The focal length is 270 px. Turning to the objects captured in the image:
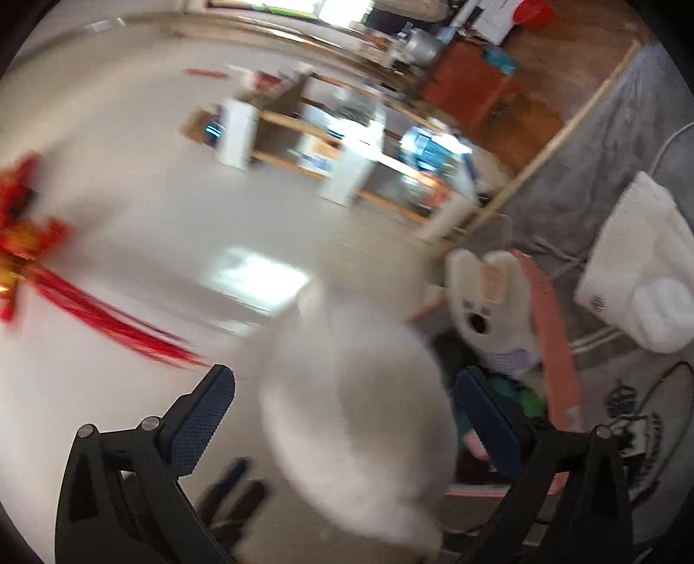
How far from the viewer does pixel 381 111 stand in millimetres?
721

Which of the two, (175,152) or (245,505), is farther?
(175,152)

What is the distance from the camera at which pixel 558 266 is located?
0.316 metres

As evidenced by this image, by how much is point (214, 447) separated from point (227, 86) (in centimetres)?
134.3

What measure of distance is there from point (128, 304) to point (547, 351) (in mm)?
629

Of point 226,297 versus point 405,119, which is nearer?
point 226,297

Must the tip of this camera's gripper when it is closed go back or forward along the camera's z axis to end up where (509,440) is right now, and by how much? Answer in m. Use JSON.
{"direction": "back", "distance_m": 0.067}

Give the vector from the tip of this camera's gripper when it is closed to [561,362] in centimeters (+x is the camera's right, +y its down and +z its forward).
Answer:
(24.4, 4.8, 8.4)

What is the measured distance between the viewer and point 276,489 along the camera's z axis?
1.069 ft

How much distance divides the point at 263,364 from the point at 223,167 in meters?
0.531

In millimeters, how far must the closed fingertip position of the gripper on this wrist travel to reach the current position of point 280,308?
385

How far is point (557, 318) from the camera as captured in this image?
0.254 m

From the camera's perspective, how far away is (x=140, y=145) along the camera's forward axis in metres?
0.559

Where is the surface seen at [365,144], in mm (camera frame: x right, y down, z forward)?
(57, -328, 551)

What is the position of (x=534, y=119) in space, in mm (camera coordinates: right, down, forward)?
(898, -774, 805)

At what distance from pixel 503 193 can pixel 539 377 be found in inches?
16.83

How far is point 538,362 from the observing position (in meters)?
0.260

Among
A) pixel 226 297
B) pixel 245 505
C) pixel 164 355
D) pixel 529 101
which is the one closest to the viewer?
pixel 245 505

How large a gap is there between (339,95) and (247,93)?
42.6 centimetres

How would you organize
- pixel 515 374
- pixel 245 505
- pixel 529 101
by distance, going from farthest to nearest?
1. pixel 529 101
2. pixel 515 374
3. pixel 245 505

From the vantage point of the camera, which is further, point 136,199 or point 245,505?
point 136,199

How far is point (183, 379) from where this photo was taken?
1.194 ft

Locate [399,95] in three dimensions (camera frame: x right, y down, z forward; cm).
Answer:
(32.1, -104.3, 115.7)

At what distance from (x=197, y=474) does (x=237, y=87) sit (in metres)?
1.372

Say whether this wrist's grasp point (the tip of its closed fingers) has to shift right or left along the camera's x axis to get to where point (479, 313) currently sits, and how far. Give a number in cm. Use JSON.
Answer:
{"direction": "right", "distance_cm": 16.9}

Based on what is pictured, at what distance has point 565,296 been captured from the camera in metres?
0.294

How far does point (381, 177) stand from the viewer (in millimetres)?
795
